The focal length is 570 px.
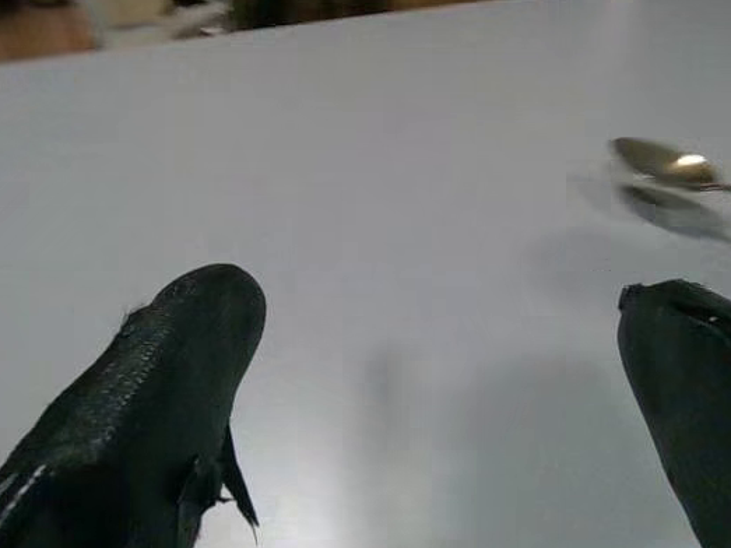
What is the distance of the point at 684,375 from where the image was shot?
8.2 centimetres

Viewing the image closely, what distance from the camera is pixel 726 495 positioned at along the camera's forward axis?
0.073 metres

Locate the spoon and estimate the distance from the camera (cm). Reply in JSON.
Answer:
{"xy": [667, 162], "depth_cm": 30.4}

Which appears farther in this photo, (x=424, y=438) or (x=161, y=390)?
(x=424, y=438)

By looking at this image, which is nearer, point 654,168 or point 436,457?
point 436,457

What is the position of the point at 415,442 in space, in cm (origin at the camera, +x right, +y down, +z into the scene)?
(1.7, 5.7, 19.7)

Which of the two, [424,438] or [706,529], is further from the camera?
[424,438]

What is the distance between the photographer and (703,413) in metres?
0.077

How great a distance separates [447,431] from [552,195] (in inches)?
6.69

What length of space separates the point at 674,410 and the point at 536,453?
10.9 centimetres

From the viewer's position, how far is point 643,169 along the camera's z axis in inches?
12.30

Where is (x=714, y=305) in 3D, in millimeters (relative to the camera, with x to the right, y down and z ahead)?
(50, 4, 78)

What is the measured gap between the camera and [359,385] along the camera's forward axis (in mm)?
217

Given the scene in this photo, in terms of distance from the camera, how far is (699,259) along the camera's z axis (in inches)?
10.44

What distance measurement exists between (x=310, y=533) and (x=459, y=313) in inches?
4.30

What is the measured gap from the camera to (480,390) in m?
0.211

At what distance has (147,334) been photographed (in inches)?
2.92

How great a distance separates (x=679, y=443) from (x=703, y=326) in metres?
0.019
